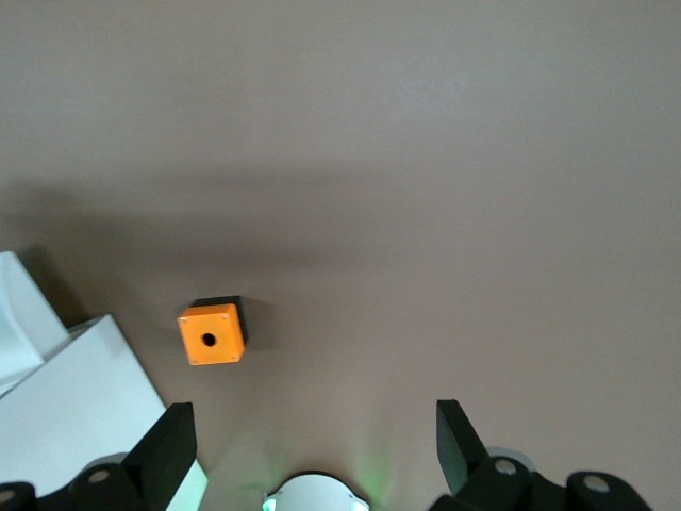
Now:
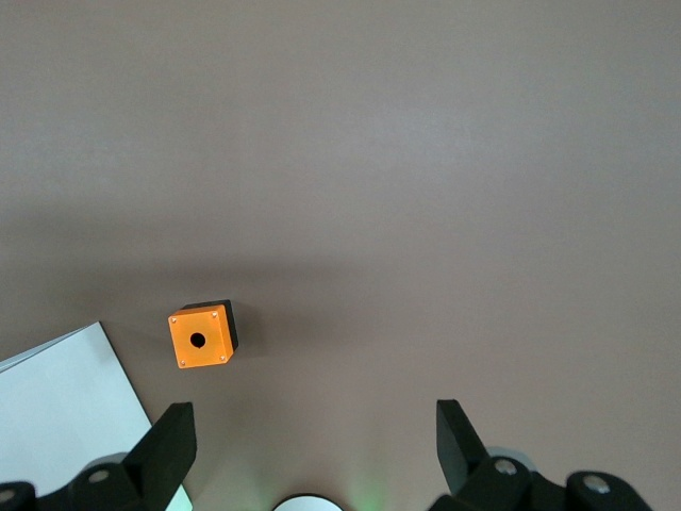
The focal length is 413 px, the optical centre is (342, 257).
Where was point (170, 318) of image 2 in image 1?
[180, 318]
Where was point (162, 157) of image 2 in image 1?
[166, 149]
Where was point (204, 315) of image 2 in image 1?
[215, 316]
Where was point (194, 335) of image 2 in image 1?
[205, 335]
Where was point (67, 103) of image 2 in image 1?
[61, 89]
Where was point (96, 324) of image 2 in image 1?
[107, 316]
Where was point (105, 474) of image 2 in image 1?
on the gripper
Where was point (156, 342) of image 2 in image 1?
[168, 333]
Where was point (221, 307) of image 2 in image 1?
[232, 306]
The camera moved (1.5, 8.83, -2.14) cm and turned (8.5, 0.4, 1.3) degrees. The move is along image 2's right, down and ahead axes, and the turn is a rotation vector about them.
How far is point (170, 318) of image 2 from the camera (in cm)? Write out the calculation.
Same point in image 1: (180, 318)
Lens distortion: small
Without the rotation = (180, 318) rotated by (-8.5, -0.4, -1.3) degrees = (173, 387)
Disparity in y = 387 − 318 = 69 px
Pixels from centre = 387 − 257 = 130 px
Depth = (focal length × move down − pixels from centre × move ahead) ÷ disparity = (413 × 8.83 − 130 × (-2.14)) ÷ 69 = (3646.79 − (-278.2)) ÷ 69 = 3924.99 ÷ 69 = 56.9 cm
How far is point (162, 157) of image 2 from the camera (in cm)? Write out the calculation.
Same point in image 1: (166, 149)
Lens distortion: small
Without the rotation = (166, 149) rotated by (-8.5, -0.4, -1.3) degrees = (166, 216)
Disparity in y = 216 − 157 = 59 px
Pixels from centre = 216 − 257 = -41 px
Depth = (focal length × move down − pixels from centre × move ahead) ÷ disparity = (413 × 8.83 − (-41) × (-2.14)) ÷ 59 = (3646.79 − 87.74) ÷ 59 = 3559.05 ÷ 59 = 60.3 cm
